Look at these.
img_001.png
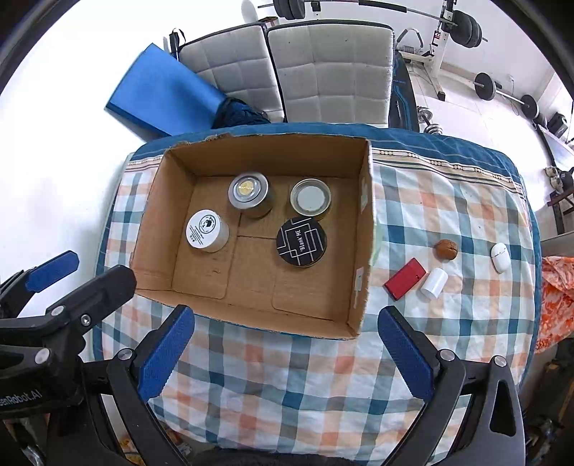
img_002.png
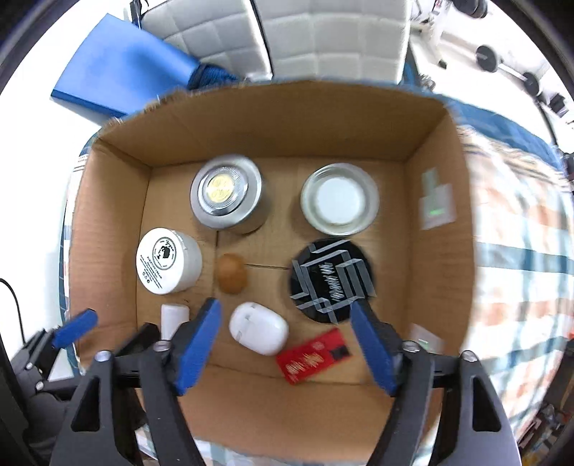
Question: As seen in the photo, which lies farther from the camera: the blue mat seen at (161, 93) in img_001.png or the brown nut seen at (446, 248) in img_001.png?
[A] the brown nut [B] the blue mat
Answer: B

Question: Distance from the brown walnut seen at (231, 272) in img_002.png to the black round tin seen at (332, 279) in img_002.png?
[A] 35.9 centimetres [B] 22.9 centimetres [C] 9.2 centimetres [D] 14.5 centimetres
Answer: C

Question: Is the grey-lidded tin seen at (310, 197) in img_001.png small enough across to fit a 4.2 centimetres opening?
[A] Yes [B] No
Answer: B

